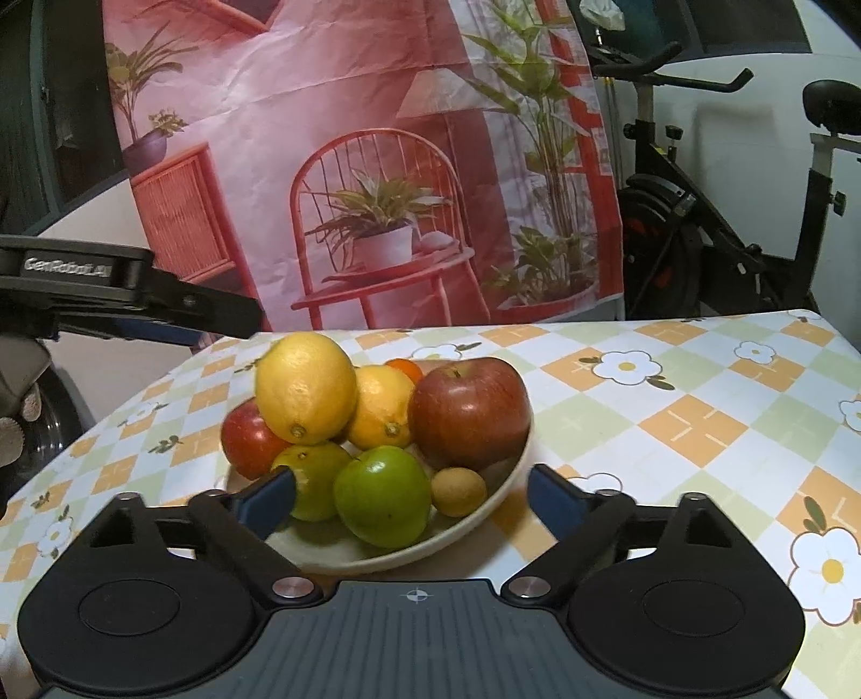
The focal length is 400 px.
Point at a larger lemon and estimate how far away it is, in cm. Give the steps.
Location: (305, 387)
Edges: (306, 332), (306, 445)
Size in the image = 445 - 332 = 113 px
Actual size ~ 5.8 cm
Depth = focal length * actual size / size in the image = 400 * 5.8 / 113 = 20.5 cm
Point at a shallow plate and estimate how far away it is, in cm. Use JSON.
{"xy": [440, 537], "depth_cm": 15.7}
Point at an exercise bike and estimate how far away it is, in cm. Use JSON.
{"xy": [700, 226], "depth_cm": 86.1}
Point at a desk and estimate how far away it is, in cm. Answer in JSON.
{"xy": [673, 387], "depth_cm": 24.1}
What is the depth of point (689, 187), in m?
0.822
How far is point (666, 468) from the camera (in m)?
0.183
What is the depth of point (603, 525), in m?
0.074
